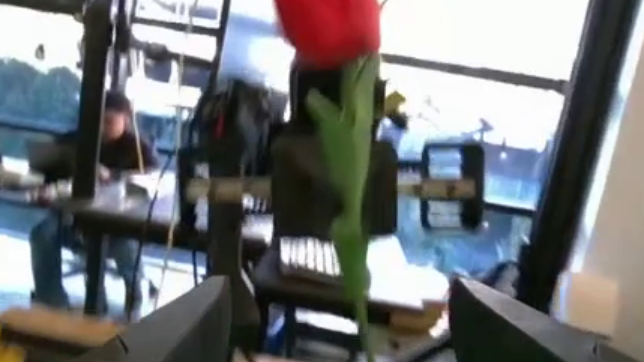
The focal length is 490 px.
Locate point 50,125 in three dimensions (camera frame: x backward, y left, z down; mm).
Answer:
(-3109, 1776, -363)

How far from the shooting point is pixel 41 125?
310.1 cm

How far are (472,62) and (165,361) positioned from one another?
10.319ft

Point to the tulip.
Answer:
[326,6]

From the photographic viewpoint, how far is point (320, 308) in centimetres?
89.5

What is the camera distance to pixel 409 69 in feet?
9.746

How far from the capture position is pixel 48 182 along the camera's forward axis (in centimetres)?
204.7

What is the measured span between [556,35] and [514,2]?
1.066 ft

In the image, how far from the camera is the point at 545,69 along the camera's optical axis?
3.026 m

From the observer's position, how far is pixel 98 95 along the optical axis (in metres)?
1.002

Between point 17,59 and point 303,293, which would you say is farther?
point 17,59

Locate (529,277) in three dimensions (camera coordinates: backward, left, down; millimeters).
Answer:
(-535, -226, 106)

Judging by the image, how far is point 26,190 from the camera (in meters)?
1.930

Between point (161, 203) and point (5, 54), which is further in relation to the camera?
point (5, 54)

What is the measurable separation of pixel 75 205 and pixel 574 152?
2.991 ft

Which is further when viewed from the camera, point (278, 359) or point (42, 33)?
point (42, 33)

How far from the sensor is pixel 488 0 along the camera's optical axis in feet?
9.707

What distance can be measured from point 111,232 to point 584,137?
847mm
